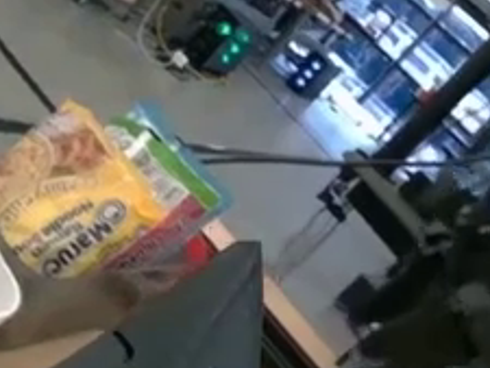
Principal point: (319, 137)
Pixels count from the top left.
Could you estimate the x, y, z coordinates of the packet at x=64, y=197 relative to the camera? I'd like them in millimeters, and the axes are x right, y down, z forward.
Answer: -180, 42, 497
